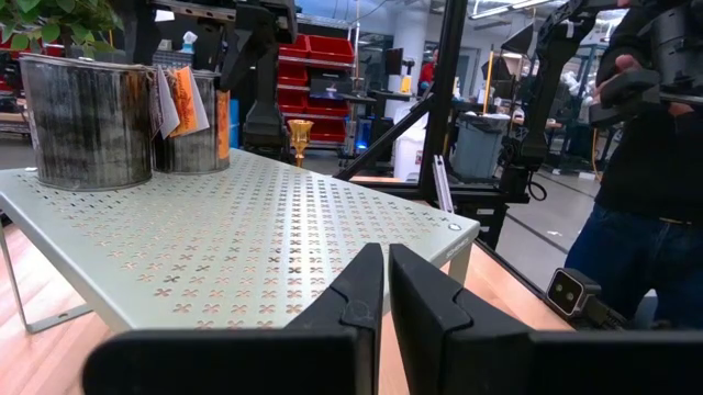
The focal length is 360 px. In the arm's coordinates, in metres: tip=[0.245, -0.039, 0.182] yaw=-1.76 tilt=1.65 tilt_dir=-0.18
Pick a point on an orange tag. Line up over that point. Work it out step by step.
Orange tag: at (183, 99)
Where the gripper would land: (370, 380)
Gap right in the picture ≈ -0.158 m
Gap up in the picture ≈ 0.204 m
Picture right, in the arm's axes = (cos(yaw), sin(yaw)) = (cos(-1.76), sin(-1.76)) = (-0.188, -0.982)
Picture up, in the arm's axes = (-sin(yaw), cos(yaw)) = (0.982, -0.188)
Move = gap right · picture right + gap up · picture up = -0.158 · (-0.188, -0.982) + 0.204 · (0.982, -0.188) = (0.230, 0.117) m
New position = tip + move = (0.245, -0.039) + (0.230, 0.117) = (0.475, 0.078) m
Distance to move = √(0.230² + 0.117²) = 0.258 m
Lined up before the move (within 0.02 m)? 0.258 ≥ 0.02, so no
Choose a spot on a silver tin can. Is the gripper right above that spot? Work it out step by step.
Silver tin can: at (86, 94)
Where the gripper would land: (370, 380)
Gap right in the picture ≈ -0.203 m
Gap up in the picture ≈ 0.153 m
Picture right, in the arm's axes = (cos(yaw), sin(yaw)) = (cos(-1.76), sin(-1.76)) = (-0.188, -0.982)
Picture up, in the arm's axes = (-sin(yaw), cos(yaw)) = (0.982, -0.188)
Move = gap right · picture right + gap up · picture up = -0.203 · (-0.188, -0.982) + 0.153 · (0.982, -0.188) = (0.188, 0.171) m
New position = tip + move = (0.245, -0.039) + (0.188, 0.171) = (0.433, 0.132) m
Distance to move = √(0.188² + 0.171²) = 0.254 m
Lined up (within 0.02 m)? 0.254 ≥ 0.02, so no
